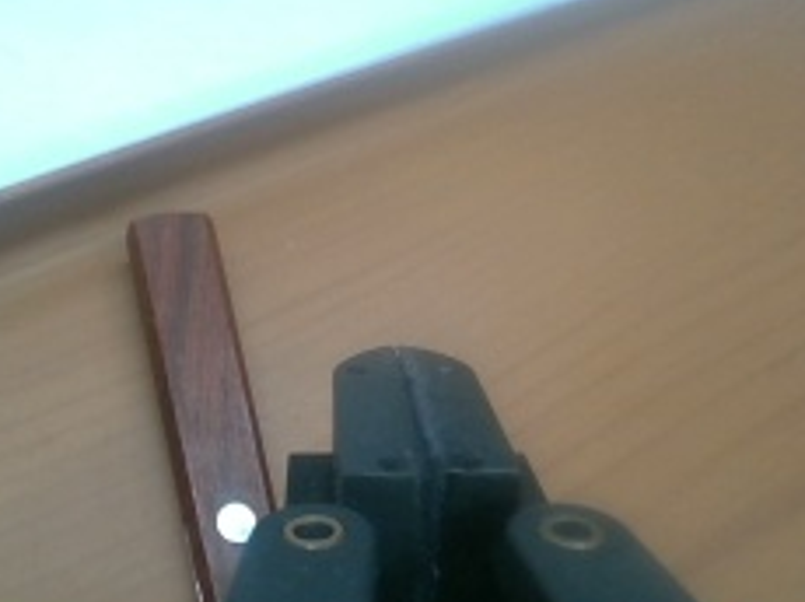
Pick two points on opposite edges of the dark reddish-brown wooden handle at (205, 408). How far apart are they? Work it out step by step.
Real size ~ 1.5 cm
Endpoints: (162, 417), (251, 399)
Apparent size = sqrt((251 - 162)**2 + (417 - 399)**2) = 91 px
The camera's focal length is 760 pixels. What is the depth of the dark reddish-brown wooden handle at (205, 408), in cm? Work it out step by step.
Distance from the camera = focal length * real size / apparent size = 760 * 1.5 / 91 = 12.5 cm
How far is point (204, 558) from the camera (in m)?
0.11
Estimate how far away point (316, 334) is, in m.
0.15
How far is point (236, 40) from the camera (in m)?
0.19
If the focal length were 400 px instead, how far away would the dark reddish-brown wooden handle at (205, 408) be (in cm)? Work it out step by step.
Distance from the camera = focal length * real size / apparent size = 400 * 1.5 / 91 = 6.6 cm
